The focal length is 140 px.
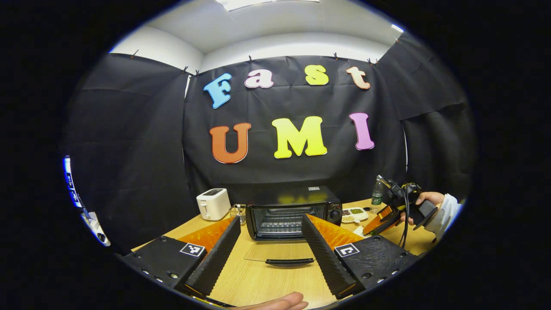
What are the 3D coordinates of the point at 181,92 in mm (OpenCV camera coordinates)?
(-775, -624, 838)

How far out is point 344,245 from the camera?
6.7 centimetres

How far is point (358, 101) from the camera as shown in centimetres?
81.9

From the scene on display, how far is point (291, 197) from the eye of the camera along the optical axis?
0.51m

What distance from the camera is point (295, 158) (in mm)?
884

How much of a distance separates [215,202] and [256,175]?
1.152 ft

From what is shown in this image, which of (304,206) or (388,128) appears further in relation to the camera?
(388,128)

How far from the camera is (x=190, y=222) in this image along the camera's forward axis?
0.58m

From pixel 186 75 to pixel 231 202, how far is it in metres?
1.33

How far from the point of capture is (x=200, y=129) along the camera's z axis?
94.2 centimetres

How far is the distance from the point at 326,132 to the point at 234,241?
902 mm

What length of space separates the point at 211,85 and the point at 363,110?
49.87 inches

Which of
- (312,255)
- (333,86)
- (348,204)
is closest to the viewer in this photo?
(312,255)

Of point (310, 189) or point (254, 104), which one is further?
point (254, 104)

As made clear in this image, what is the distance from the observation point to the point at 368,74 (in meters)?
0.77

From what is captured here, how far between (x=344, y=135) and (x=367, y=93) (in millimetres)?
490

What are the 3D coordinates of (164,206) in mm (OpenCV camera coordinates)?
(-760, 388, 675)

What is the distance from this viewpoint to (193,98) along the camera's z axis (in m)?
0.94

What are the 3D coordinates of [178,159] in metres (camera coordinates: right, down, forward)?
(-0.705, 0.016, 0.857)

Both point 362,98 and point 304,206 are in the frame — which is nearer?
point 304,206

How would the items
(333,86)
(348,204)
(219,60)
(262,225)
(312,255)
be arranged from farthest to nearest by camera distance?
(219,60) > (333,86) > (348,204) > (262,225) > (312,255)

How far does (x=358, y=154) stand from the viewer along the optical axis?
0.80 meters

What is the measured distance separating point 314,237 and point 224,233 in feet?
0.26
